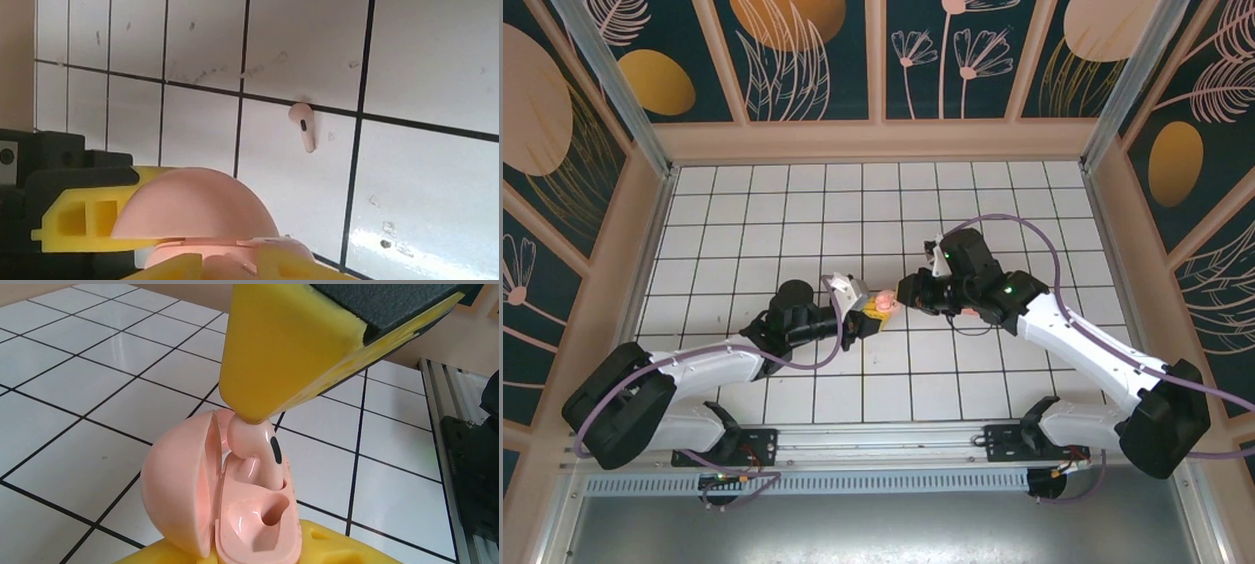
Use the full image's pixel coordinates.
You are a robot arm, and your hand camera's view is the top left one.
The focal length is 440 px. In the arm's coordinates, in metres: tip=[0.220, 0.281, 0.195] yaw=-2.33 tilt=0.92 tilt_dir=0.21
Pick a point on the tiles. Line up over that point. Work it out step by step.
Tiles: pixel (444, 209)
Going straight down, the gripper lands at: (229, 275)
Gap right in the image ≈ -0.026 m (as if seen from straight overhead; perspective puts the point's pixel right of the landing spot)
Gap up in the image ≈ -0.019 m (as if seen from straight overhead; perspective puts the point's pixel above the landing spot)
Image right, in the arm's axes = (cos(yaw), sin(yaw)) = (cos(-2.33), sin(-2.33)) = (-0.688, -0.725)
Image up, in the arm's axes = (-sin(yaw), cos(yaw)) = (0.725, -0.688)
Move = gap right * image right + gap up * image up = -0.026 * (-0.688, -0.725) + (-0.019) * (0.725, -0.688) = (0.004, 0.032) m
New position = tip + move = (0.220, 0.281) + (0.004, 0.032) = (0.224, 0.313) m
Length of the move = sqrt(0.004^2 + 0.032^2) = 0.032 m
Lined up before moving (within 0.02 m)? 0.032 >= 0.02, so no
